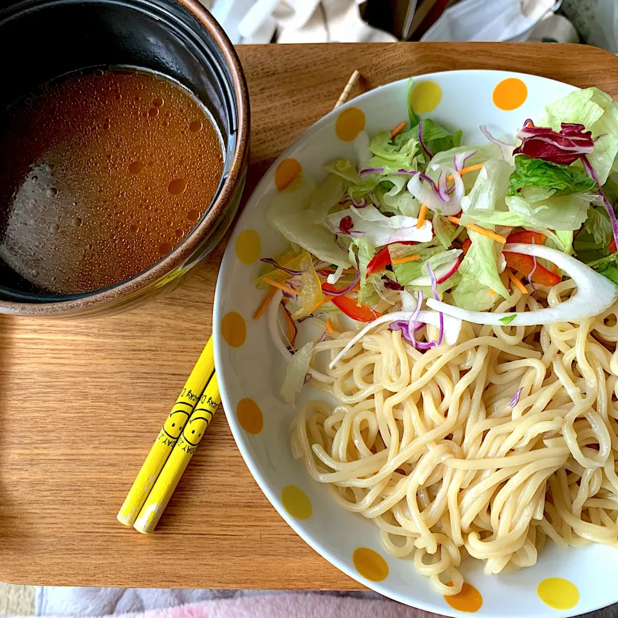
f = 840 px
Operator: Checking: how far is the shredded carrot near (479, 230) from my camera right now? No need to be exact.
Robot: Around 38cm
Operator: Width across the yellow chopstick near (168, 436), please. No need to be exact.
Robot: Around 1cm
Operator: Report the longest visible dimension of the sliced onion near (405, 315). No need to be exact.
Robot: Around 6cm
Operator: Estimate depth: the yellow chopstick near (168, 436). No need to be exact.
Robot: Around 39cm
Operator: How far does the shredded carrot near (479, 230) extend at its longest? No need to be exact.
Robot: Around 3cm
